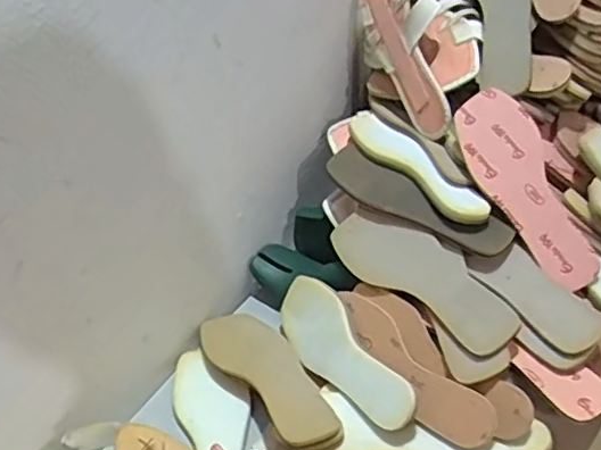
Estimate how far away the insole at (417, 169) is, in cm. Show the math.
Opposite edges: (351, 117), (486, 221)
True span ≈ 19.9 cm
Apparent span = √((486 − 351)² + (221 − 117)²) = 170 px
Focal length ≈ 650 px
Depth = focal length × true span ÷ apparent span = 650 × 19.9 ÷ 170 = 76.1 cm
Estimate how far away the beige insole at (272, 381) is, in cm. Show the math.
Opposite edges: (213, 318), (332, 445)
True span ≈ 18.9 cm
Apparent span = √((332 − 213)² + (445 − 318)²) = 174 px
Depth = focal length × true span ÷ apparent span = 650 × 18.9 ÷ 174 = 70.6 cm
